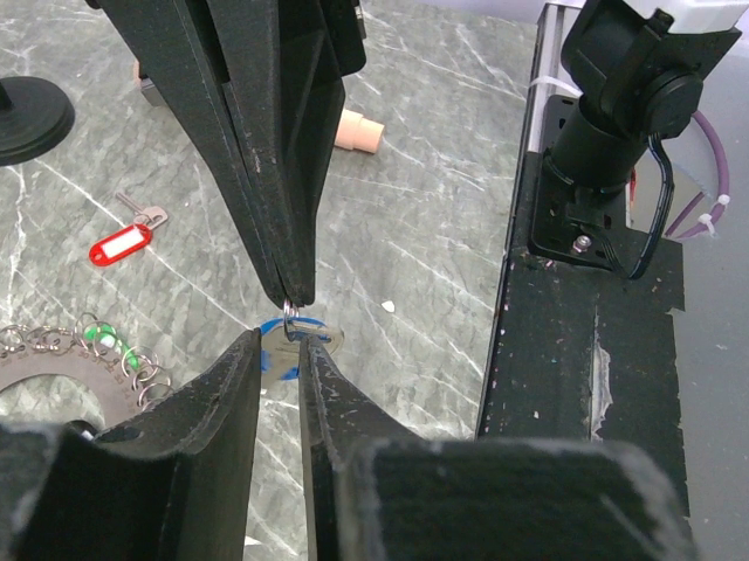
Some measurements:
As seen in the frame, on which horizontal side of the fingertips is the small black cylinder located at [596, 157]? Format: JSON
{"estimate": "right"}

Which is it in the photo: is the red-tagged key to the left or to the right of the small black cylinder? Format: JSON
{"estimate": "left"}

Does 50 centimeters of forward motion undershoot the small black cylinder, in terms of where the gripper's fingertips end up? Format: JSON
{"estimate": false}

